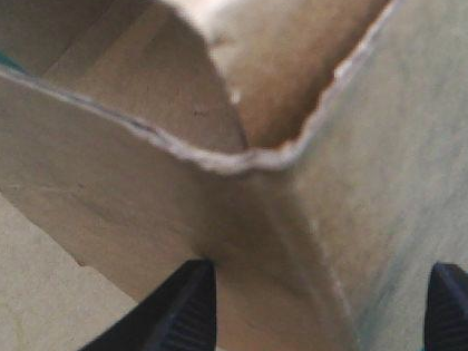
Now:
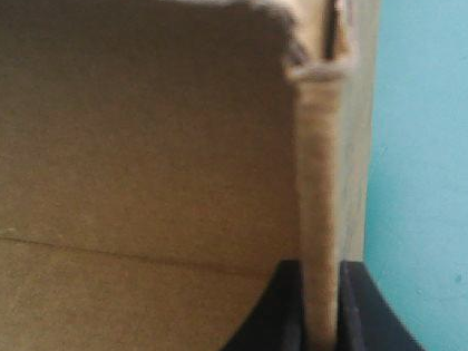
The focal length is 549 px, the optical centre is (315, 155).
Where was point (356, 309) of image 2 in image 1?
on the gripper
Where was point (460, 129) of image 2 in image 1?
out of view
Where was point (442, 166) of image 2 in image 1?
out of view
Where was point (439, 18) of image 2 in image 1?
out of view
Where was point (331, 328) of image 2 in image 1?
on the gripper
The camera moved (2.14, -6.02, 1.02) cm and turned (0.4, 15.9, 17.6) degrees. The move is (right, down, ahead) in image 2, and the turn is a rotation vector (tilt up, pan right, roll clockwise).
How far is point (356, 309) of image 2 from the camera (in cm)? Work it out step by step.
Match in image 1: it moves with the camera, so can't triangulate
Depth ≈ 9.5 cm
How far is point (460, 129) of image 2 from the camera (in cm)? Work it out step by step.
Match in image 1: out of view, so can't triangulate
Depth ≈ 26.4 cm
